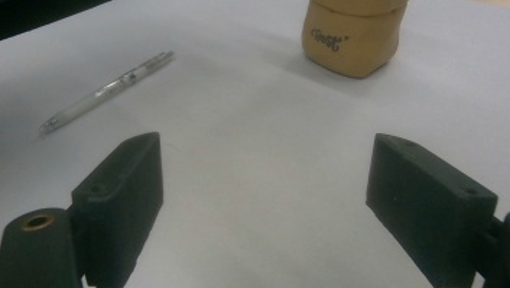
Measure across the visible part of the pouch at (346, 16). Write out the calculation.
Real size ≈ 7.5 cm
Endpoints: (308, 7), (398, 29)
Size in the image = sqrt((398 - 308)^2 + (29 - 7)^2) = 93 px
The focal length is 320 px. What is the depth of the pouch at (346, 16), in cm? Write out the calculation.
Distance from the camera = focal length * real size / size in the image = 320 * 7.5 / 93 = 25.8 cm
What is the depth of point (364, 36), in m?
0.249
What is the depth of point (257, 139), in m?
0.236
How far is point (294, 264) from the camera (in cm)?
16.6
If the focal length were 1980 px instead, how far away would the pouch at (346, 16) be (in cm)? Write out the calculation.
Distance from the camera = focal length * real size / size in the image = 1980 * 7.5 / 93 = 159.7 cm
